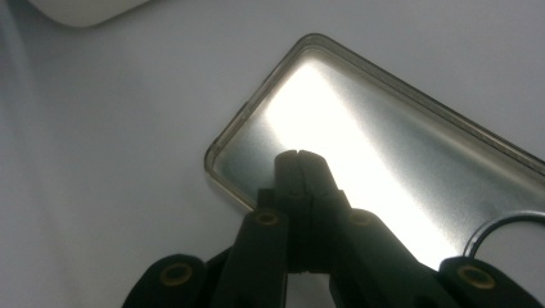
(1) the depth at the point at (405,190), in centimetres? Leave out the unit.
Solution: 10.5
(2) how about the point at (246,241), is it farther than 11 cm from the camera
(yes/no)
Solution: no
(3) Which is nearer to the camera, would you say: the point at (509,244) or the point at (465,108)?
Solution: point at (509,244)
(4) Estimate depth: the point at (319,177). (in centimetres) Leave out the unit.
Solution: 8.5
(5) Could you estimate how far the point at (58,41) is from the camera, in centimetres? Leave out the unit.
Solution: 13.3
(6) Looking at this photo, what's the depth of the point at (106,166), in centimetres? Leave out the unit.
Solution: 11.7
